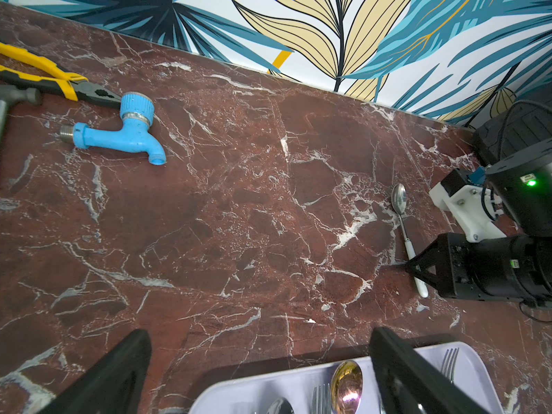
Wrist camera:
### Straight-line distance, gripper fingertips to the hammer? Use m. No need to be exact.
Approx. 0.37 m.

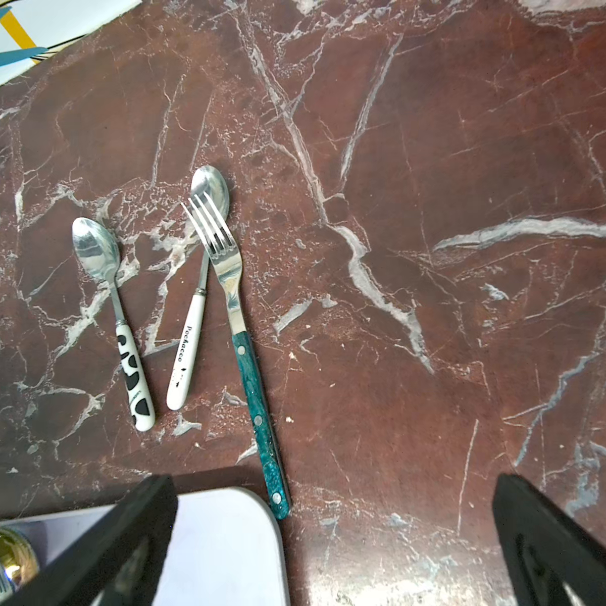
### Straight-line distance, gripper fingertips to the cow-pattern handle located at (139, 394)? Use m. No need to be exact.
Approx. 0.22 m.

